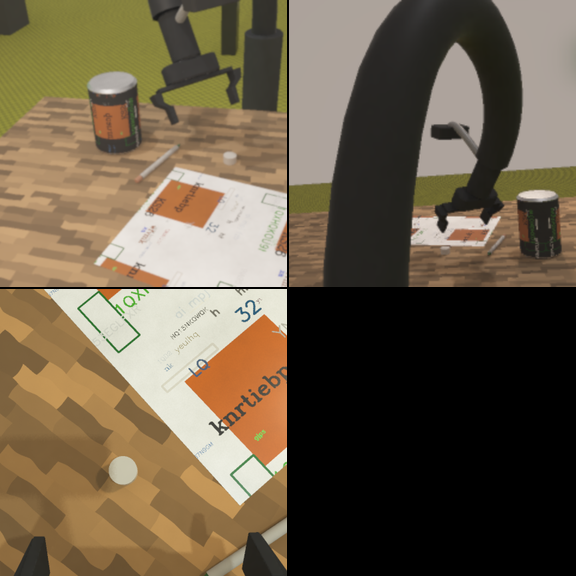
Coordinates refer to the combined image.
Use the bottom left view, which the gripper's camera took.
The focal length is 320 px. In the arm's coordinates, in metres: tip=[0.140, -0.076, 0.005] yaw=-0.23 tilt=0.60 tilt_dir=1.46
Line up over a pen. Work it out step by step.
Pen: at (274, 533)
Where the gripper would land if lowered straight down: (147, 537)
Offset right in the image ≈ 0.078 m
Offset up in the image ≈ 0.003 m
Image right, in the arm's axes = (cos(yaw), sin(yaw)) = (cos(-0.23), sin(-0.23)) = (0.974, -0.228)
Image up, in the arm's axes = (-sin(yaw), cos(yaw)) = (0.228, 0.974)
Move = offset right · image right + offset up · image up = 0.078 · (0.974, -0.228) + 0.003 · (0.228, 0.974) = (0.077, -0.015) m
New position = tip + move = (0.140, -0.076) + (0.077, -0.015) = (0.217, -0.091) m
Length of the move = √(0.077² + (-0.015)²) = 0.078 m
Already lined up (within 0.02 m)? 0.078 ≥ 0.02, so no
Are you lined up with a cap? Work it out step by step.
Cap: at (123, 470)
Where the gripper would land if lowered straight down: (147, 537)
Offset right in the image ≈ -0.014 m
Offset up in the image ≈ 0.044 m
Image right, in the arm's axes = (cos(yaw), sin(yaw)) = (cos(-0.23), sin(-0.23)) = (0.974, -0.228)
Image up, in the arm's axes = (-sin(yaw), cos(yaw)) = (0.228, 0.974)
Move = offset right · image right + offset up · image up = -0.014 · (0.974, -0.228) + 0.044 · (0.228, 0.974) = (-0.004, 0.046) m
New position = tip + move = (0.140, -0.076) + (-0.004, 0.046) = (0.136, -0.030) m
Length of the move = √((-0.004)² + 0.046²) = 0.046 m
Lined up (within 0.02 m)? 0.046 ≥ 0.02, so no
